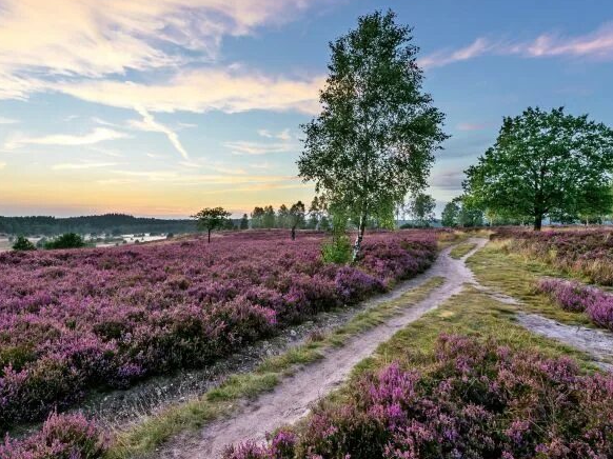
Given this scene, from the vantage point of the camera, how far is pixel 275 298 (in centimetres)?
1359

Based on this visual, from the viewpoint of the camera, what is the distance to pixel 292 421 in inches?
250

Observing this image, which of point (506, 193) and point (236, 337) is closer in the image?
point (236, 337)

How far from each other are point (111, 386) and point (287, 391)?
4180mm

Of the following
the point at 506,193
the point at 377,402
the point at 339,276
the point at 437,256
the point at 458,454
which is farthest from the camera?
the point at 506,193

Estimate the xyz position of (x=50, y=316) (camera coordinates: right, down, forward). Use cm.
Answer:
(-796, 268, 1109)

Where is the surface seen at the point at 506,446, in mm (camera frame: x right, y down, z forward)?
(2643, 2859, 4569)

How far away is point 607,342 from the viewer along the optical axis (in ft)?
30.0

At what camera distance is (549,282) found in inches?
597

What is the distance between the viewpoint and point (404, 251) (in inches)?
1104

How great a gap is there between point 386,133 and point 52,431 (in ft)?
70.8

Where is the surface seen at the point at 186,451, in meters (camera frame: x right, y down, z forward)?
(-1.92, 3.57, 5.75)

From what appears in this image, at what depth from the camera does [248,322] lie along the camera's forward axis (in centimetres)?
1158

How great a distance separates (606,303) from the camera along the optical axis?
36.1 feet

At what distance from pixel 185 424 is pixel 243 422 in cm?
104

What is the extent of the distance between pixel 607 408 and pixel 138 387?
902 centimetres

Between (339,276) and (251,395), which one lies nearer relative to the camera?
(251,395)

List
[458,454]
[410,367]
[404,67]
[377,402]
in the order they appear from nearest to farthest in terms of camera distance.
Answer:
[458,454]
[377,402]
[410,367]
[404,67]

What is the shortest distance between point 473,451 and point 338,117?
805 inches

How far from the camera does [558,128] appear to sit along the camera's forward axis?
134 ft

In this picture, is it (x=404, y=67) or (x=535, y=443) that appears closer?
(x=535, y=443)

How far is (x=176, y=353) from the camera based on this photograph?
941 centimetres

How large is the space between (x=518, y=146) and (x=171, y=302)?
44137mm
